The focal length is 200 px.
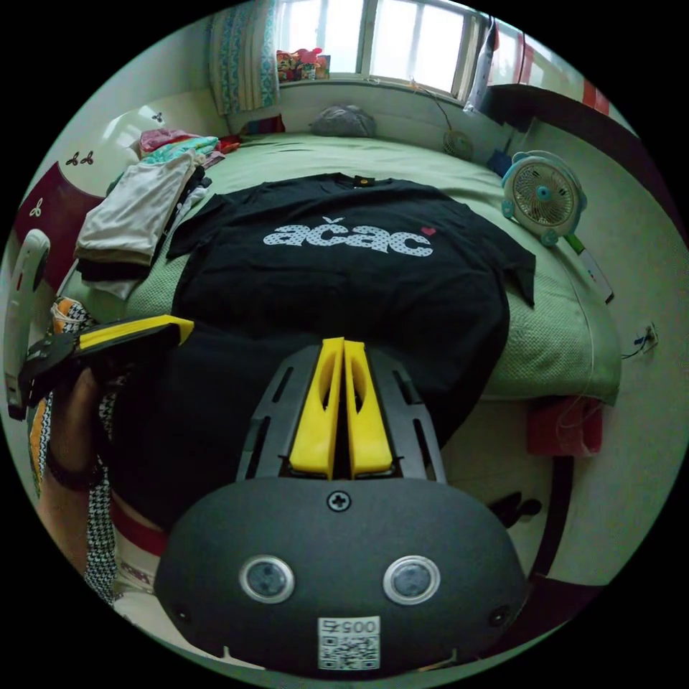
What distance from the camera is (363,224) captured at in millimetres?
340

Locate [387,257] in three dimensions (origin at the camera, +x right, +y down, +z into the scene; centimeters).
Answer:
(7.1, -14.6, 29.4)

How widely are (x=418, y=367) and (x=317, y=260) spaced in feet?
0.699

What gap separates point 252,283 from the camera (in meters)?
0.278

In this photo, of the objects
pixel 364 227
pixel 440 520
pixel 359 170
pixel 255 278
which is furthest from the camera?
pixel 359 170

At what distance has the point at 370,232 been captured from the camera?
0.330 m

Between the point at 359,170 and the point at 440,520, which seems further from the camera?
the point at 359,170

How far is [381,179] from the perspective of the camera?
0.437 meters

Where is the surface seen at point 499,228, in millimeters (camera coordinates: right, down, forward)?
(388, -302, 357)

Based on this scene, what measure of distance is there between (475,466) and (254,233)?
989 millimetres

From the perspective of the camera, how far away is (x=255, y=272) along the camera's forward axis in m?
0.285

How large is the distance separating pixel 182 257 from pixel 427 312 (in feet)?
1.563

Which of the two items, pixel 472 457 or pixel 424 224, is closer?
pixel 424 224

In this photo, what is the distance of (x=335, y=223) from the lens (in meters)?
0.342

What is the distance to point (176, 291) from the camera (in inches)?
11.25

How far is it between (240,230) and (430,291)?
369mm

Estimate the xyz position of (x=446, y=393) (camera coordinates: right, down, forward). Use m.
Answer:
(0.128, 0.054, 0.229)

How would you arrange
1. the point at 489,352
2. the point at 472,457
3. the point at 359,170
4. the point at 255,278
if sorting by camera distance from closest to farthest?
the point at 489,352
the point at 255,278
the point at 359,170
the point at 472,457

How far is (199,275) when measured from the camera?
0.946ft

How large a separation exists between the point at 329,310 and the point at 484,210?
0.570m

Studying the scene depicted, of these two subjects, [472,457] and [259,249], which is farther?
[472,457]

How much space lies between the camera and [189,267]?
11.49 inches
